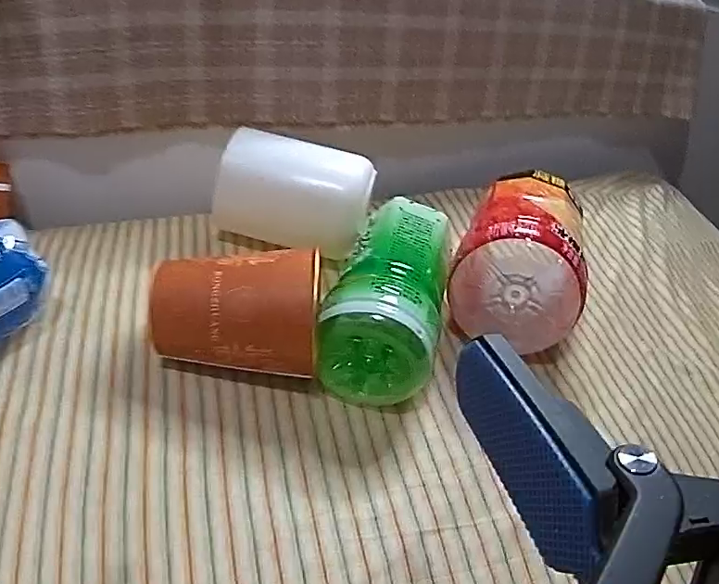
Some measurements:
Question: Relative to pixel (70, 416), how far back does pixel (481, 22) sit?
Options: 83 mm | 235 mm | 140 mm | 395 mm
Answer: 140 mm

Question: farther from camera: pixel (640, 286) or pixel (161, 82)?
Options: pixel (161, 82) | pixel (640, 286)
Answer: pixel (640, 286)

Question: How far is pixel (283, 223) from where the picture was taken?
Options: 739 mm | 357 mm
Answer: 357 mm

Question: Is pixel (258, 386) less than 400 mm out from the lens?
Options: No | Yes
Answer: Yes

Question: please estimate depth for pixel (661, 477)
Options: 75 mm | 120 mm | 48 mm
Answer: 75 mm

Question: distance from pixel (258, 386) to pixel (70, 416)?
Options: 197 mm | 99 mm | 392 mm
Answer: 99 mm

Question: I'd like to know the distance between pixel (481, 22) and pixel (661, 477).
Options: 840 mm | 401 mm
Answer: 401 mm

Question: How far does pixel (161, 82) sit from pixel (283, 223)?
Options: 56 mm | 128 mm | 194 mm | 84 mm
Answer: 128 mm

